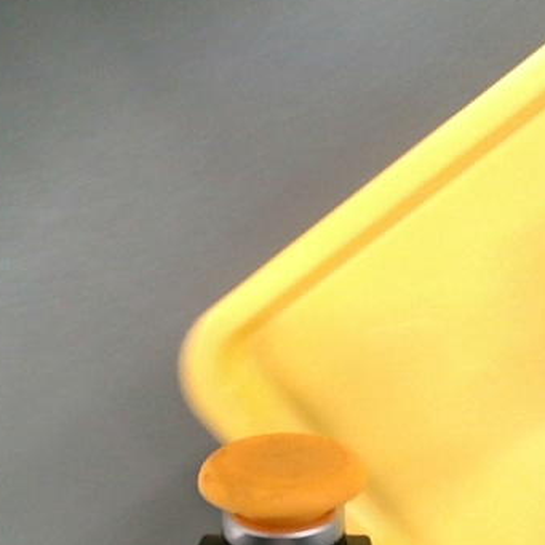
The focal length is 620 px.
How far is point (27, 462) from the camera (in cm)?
33.7
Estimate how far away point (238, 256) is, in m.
0.294
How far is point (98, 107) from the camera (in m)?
0.275
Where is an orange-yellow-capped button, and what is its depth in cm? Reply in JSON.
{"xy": [282, 483], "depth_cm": 14.2}
